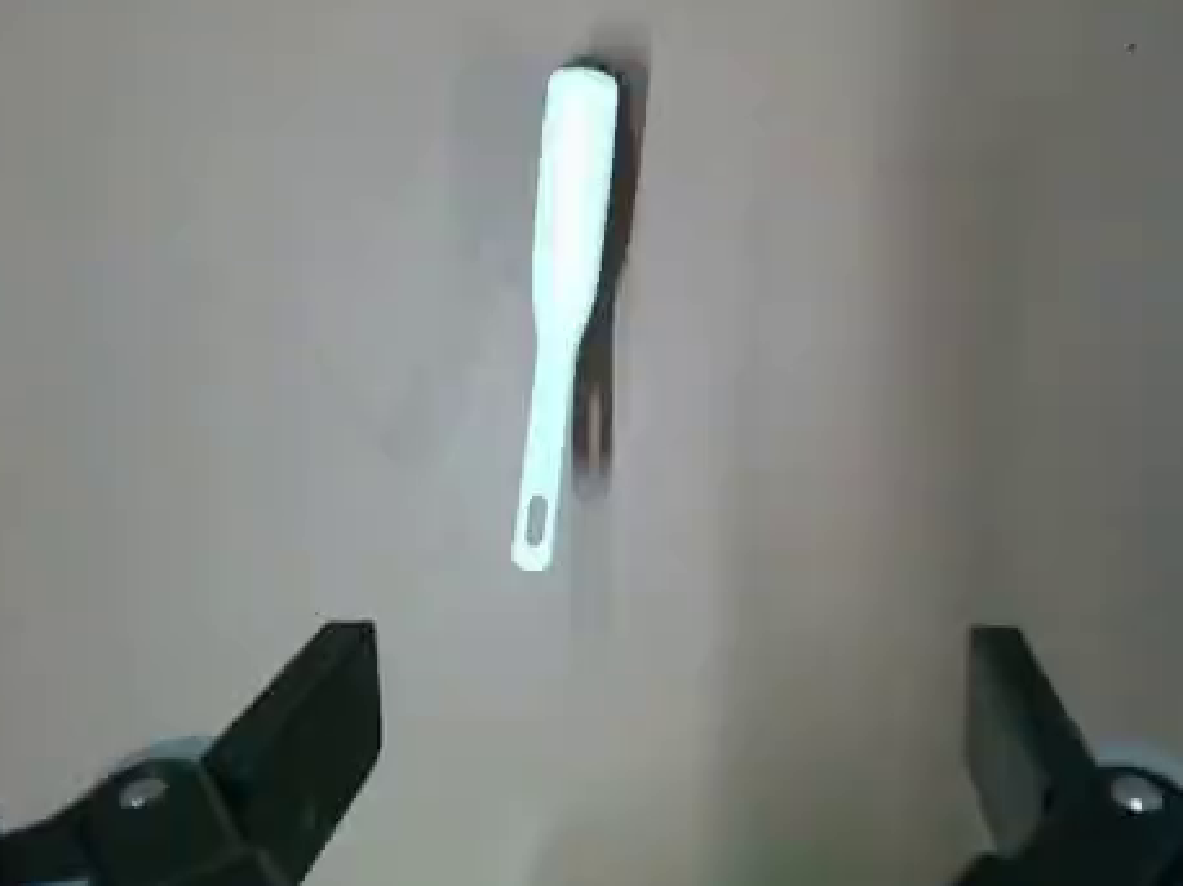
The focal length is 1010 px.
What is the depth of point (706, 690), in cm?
65.6
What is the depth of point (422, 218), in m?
0.609
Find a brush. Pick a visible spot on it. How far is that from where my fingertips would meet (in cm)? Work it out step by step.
Where the fingertips would meet: pixel (679, 641), depth ≈ 15.6 cm
Brush: pixel (561, 306), depth ≈ 56.8 cm
Forward = object depth - fingertip depth = 56.8 - 15.6 = 41.2 cm
Right of the fingertips ≈ -8.9 cm
Down from the fingertips ≈ -5.7 cm
Total distance = √(forward² + right² + down²) = √(41.2² + (-8.9)² + (-5.7)²) = 42.5 cm
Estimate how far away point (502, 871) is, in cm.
68.1
